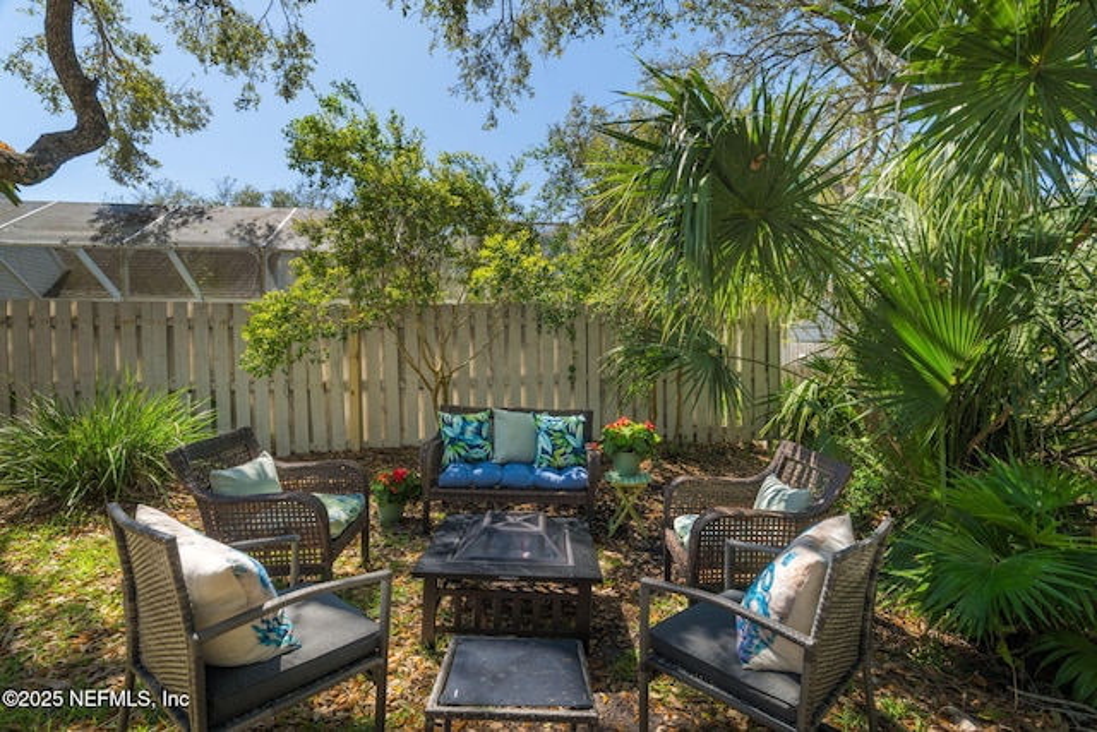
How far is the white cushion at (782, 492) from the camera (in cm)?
290.8
